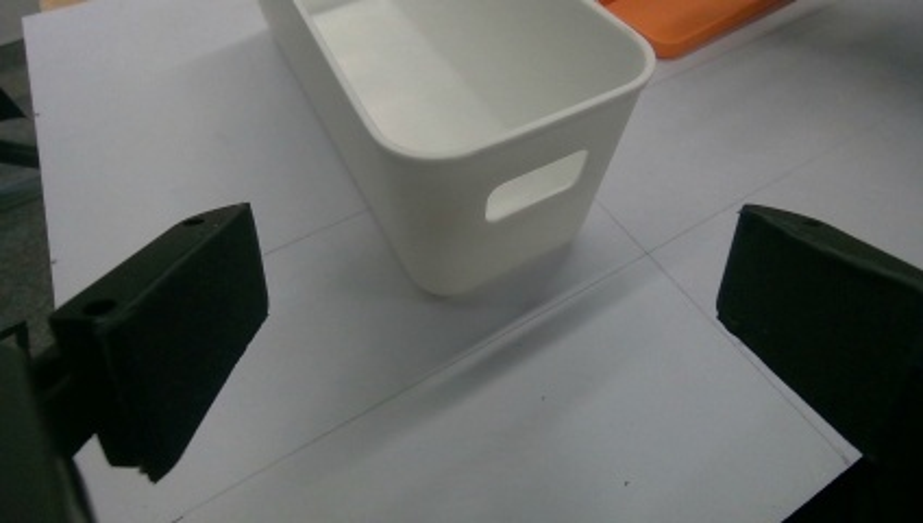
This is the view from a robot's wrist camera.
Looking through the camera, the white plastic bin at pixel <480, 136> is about 26.4 cm away.
